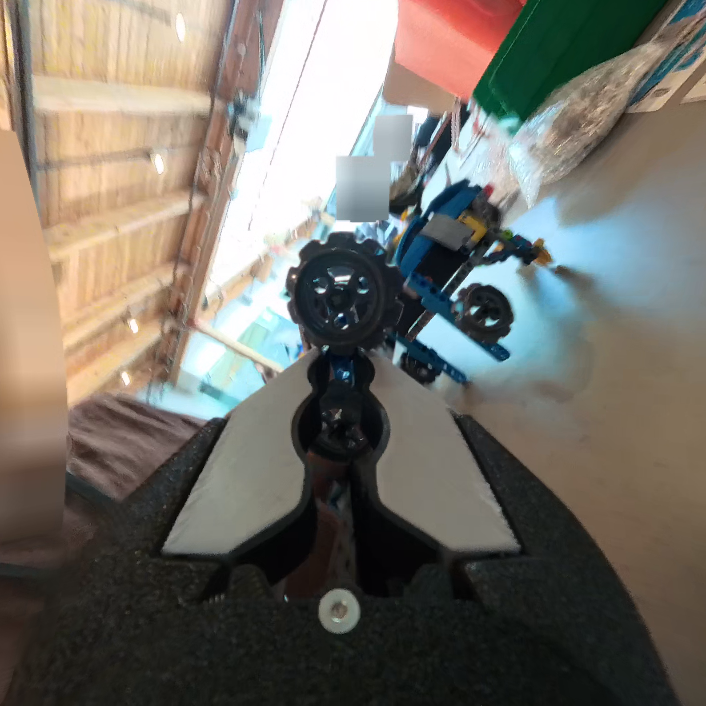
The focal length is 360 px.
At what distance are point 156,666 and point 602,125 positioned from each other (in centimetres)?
40.2

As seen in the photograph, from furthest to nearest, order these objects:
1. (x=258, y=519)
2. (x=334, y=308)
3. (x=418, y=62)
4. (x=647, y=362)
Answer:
(x=418, y=62), (x=647, y=362), (x=334, y=308), (x=258, y=519)

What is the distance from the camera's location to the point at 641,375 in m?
0.161

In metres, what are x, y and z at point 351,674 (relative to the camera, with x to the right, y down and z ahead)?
(0.000, 0.041, 0.042)

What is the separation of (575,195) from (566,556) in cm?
34.2

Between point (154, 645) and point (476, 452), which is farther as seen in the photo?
point (476, 452)

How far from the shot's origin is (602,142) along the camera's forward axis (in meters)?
0.329

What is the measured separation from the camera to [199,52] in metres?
4.208

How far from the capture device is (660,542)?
11.7 cm

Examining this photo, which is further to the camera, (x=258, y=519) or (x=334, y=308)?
(x=334, y=308)

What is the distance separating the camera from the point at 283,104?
5.138 m

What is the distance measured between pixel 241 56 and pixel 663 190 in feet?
18.372

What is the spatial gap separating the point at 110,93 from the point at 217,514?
168.82 inches

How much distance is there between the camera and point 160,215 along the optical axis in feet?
14.897

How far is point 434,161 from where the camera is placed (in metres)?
2.939

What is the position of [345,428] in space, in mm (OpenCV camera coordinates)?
(-3, 29, 129)

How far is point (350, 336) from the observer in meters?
0.117
